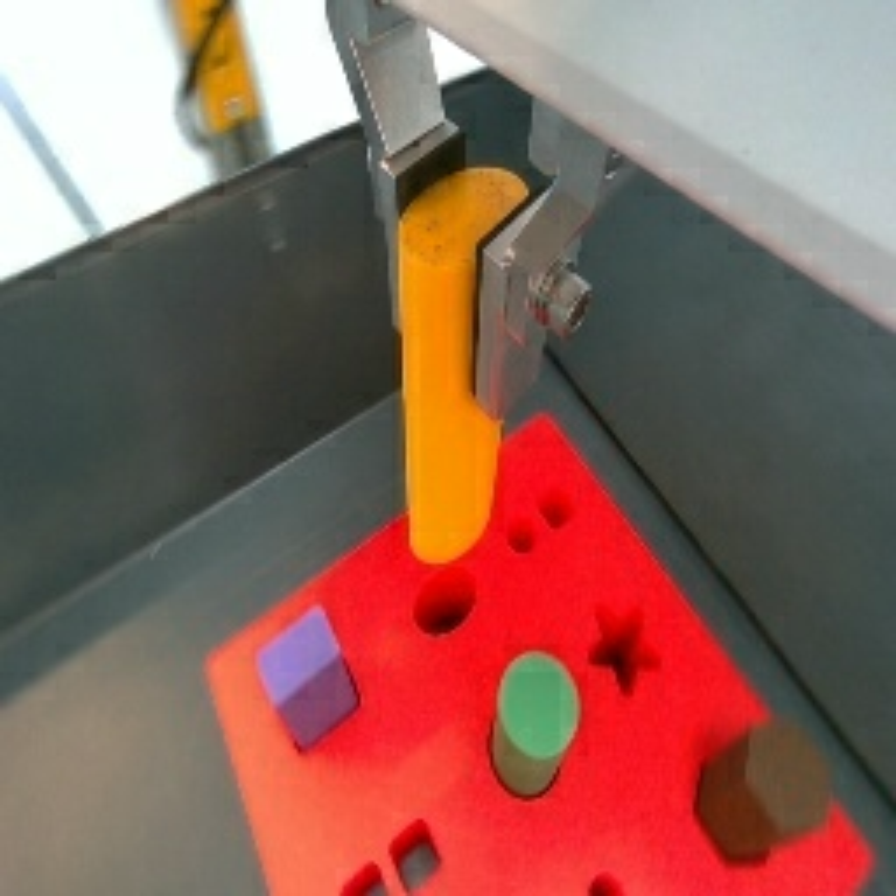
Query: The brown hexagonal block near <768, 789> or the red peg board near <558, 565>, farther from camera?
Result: the red peg board
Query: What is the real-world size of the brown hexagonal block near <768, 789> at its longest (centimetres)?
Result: 5.6 centimetres
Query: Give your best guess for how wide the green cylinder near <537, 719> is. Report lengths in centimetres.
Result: 3.3 centimetres
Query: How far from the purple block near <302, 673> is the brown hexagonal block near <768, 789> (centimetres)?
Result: 18.6 centimetres
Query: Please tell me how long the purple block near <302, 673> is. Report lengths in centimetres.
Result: 4.7 centimetres
